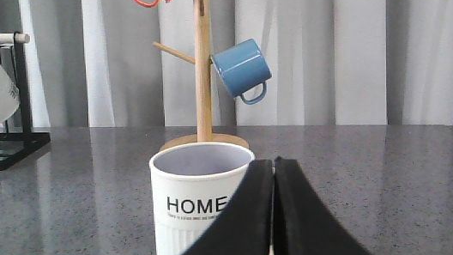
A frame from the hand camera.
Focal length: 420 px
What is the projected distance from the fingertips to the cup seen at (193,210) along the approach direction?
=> Roughly 13.0 centimeters.
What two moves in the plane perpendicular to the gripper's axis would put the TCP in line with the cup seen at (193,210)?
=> 5.3 centimeters to the left, 9.8 centimeters down.
